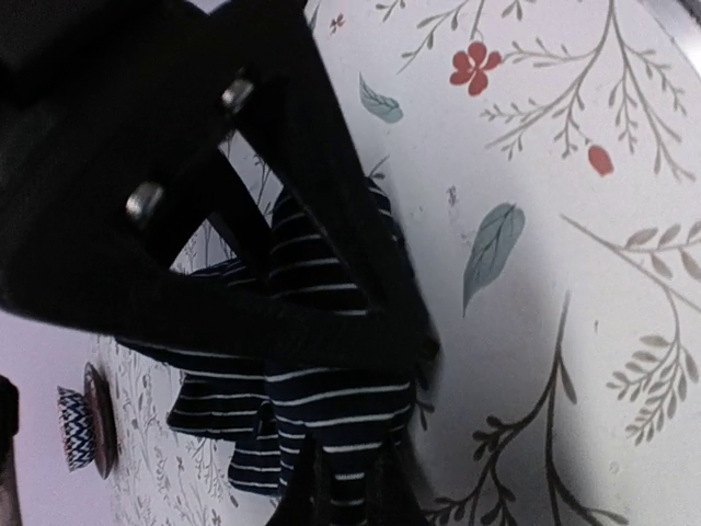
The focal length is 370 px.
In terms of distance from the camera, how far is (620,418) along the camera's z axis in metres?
0.07

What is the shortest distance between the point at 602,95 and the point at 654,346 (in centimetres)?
6.2

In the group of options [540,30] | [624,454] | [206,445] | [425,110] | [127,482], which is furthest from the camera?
[127,482]

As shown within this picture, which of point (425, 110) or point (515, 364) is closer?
point (515, 364)

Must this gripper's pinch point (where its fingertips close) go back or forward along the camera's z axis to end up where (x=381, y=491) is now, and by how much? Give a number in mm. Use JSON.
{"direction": "back", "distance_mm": 25}

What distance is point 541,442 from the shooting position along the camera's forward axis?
0.08m

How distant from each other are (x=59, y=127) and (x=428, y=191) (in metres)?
0.10

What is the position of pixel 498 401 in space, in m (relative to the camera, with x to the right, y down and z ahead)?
(0.039, 0.037, 0.087)

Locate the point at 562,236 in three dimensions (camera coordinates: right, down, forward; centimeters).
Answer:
(5.2, -0.5, 8.1)

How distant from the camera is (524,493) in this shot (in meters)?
0.08

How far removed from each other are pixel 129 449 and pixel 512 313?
0.40 meters

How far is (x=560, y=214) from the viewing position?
8.1 centimetres

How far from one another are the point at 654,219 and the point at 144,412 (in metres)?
0.35

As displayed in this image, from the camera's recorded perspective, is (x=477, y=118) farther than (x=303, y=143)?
Yes

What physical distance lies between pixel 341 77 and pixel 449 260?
0.298ft

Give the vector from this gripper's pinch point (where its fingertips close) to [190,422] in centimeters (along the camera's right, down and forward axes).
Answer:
(-6.2, 1.3, 3.4)

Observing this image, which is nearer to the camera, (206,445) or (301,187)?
(301,187)

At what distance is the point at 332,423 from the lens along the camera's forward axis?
3.20 inches

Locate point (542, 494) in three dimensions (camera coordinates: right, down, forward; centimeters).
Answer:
(5.0, 6.1, 7.3)

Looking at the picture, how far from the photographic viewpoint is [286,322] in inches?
2.63

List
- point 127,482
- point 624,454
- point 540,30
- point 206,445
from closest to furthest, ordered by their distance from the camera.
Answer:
point 624,454
point 540,30
point 206,445
point 127,482

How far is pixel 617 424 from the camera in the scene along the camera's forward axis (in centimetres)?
6.5

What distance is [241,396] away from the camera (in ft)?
0.41

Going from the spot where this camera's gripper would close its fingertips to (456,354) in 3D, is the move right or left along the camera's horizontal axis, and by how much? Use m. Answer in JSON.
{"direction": "right", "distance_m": 0.030}

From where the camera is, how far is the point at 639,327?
65 mm

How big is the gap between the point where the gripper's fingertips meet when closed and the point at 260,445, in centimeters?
5.0

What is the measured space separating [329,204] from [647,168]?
2.97 inches
